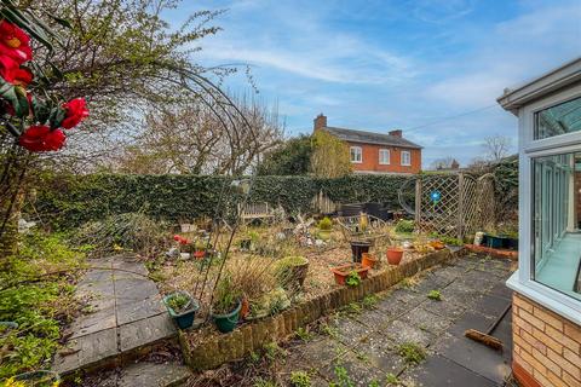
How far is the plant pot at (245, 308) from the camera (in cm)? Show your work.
Endpoints: (245, 298), (244, 319)
Real size ≈ 22.4 cm
Apparent size = √((245 - 244)² + (319 - 298)²) = 21 px
Focal length ≈ 260 px
Depth = focal length × real size / apparent size = 260 × 22.4 / 21 = 277.3 cm
